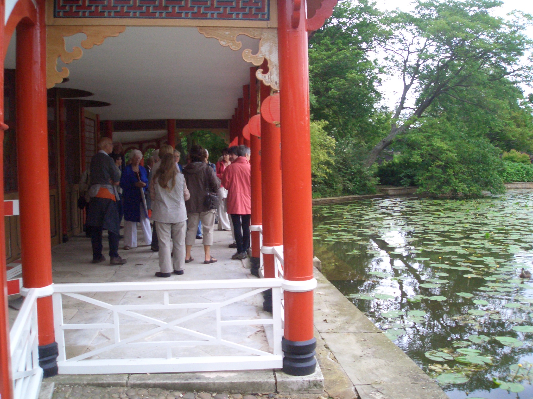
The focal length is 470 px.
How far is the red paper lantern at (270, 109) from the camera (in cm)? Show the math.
Edges: (277, 92), (277, 126)
Physical size ~ 27.3 cm
Size in pixels = 126 - 92 = 34 px
Depth = focal length * physical size / size in pixels = 470 * 27.3 / 34 = 377.4 cm
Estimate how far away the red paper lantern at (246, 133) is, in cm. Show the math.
Edges: (245, 124), (248, 140)
Physical size ~ 21.1 cm
Size in pixels = sqrt((248 - 245)**2 + (140 - 124)**2) = 16 px
Depth = focal length * physical size / size in pixels = 470 * 21.1 / 16 = 619.8 cm
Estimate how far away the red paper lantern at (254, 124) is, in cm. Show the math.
Edges: (258, 114), (258, 137)
Physical size ~ 25.8 cm
Size in pixels = 137 - 114 = 23 px
Depth = focal length * physical size / size in pixels = 470 * 25.8 / 23 = 527.2 cm
